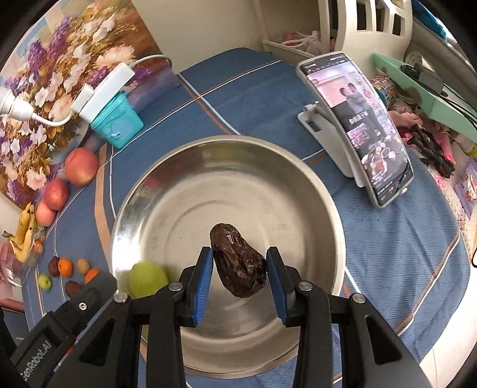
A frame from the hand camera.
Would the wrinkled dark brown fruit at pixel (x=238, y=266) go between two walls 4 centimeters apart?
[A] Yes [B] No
A
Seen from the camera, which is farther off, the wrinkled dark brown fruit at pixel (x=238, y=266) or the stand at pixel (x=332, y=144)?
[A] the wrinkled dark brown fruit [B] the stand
B
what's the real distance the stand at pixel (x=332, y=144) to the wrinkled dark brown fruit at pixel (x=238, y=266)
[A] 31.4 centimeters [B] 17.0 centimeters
B
